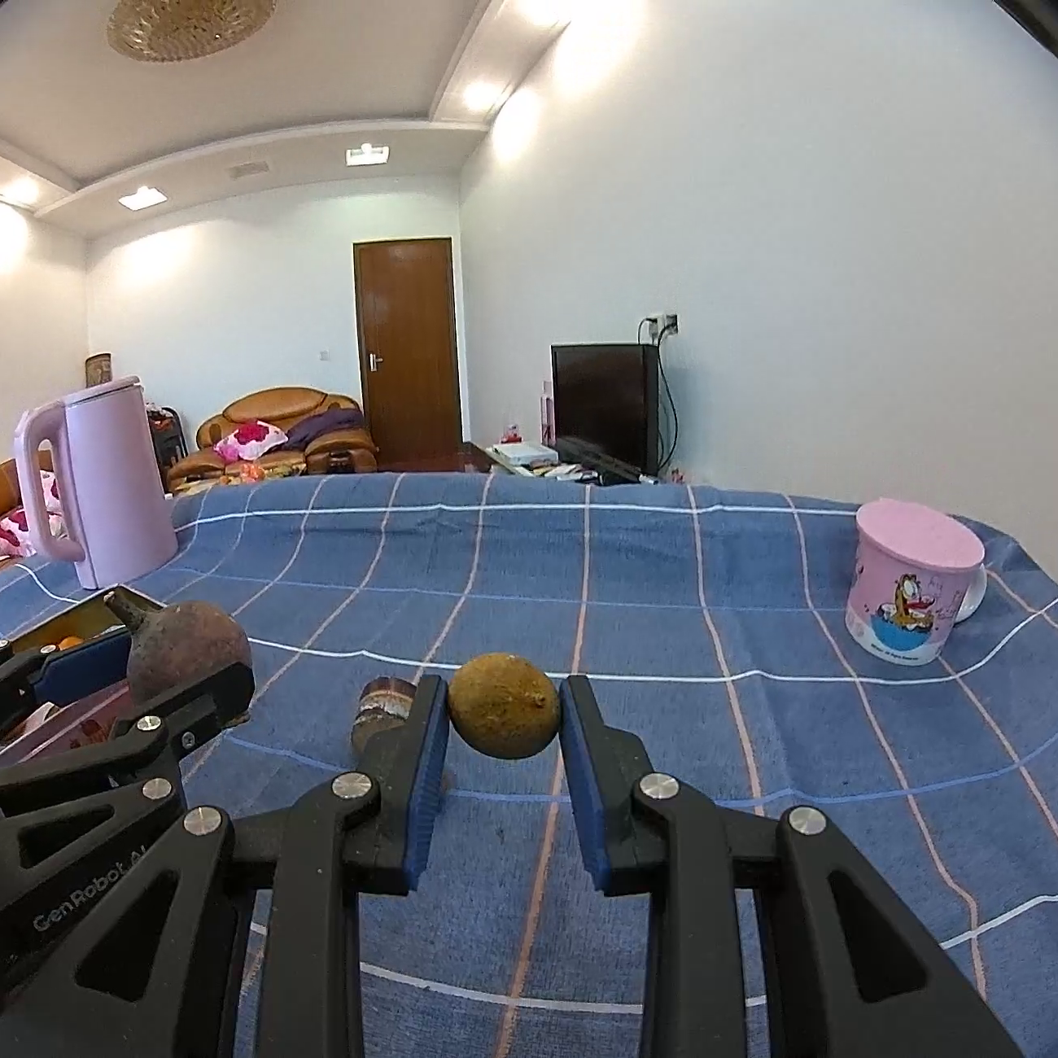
**Question:** which direction does the small brown-yellow fruit located at x=504, y=706 need to be dragged to reach the pink kettle, right or left?
**Answer:** left

**Question:** Which direction, right or left, would a robot push the pink kettle to get it to the blue checked cloth located at x=473, y=956?
**Answer:** right

**Question:** Which direction in the image, down or up, should the blue checked cloth located at x=473, y=956 be moved toward the small brown-yellow fruit located at x=504, y=706?
**Answer:** up

**Question:** If the blue checked cloth located at x=473, y=956 is the reference, is the pink kettle farther from the camera or closer?
**Answer:** farther

